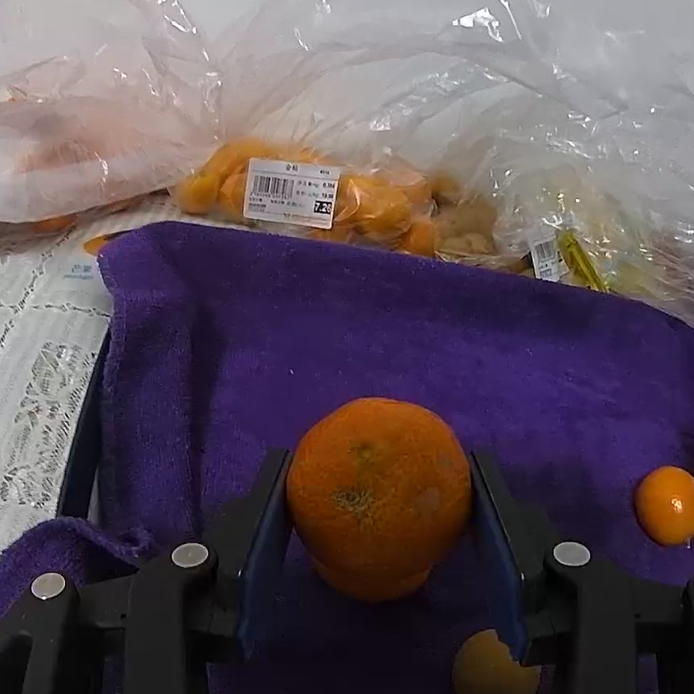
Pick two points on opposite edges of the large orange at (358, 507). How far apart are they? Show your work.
Real span ≈ 4.0 cm
Opposite edges: (299, 536), (465, 456)
Span in the image = √((465 − 299)² + (536 − 456)²) = 184 px
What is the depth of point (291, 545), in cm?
14.4
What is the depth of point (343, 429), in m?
0.103
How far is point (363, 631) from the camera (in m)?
0.128
